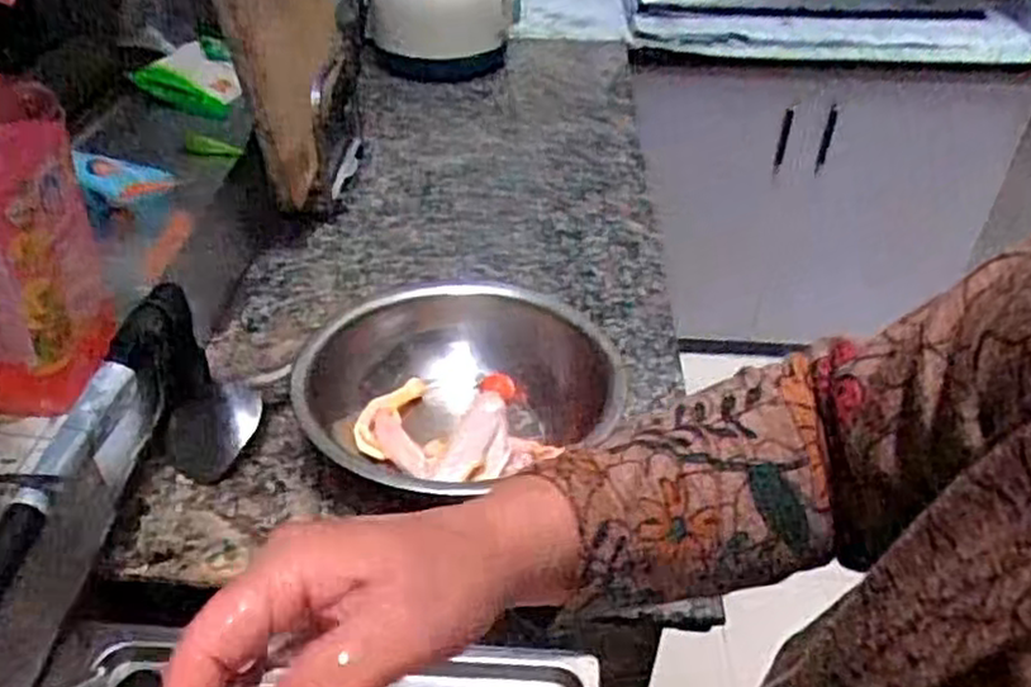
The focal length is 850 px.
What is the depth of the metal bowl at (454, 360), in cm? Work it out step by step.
Opposite edges: (288, 387), (628, 385)
Physical span ≈ 30.5 cm
Span in the image = √((628 − 288)² + (387 − 385)²) = 340 px
Depth = focal length × physical span / span in the image = 850 × 30.5 / 340 = 76.2 cm
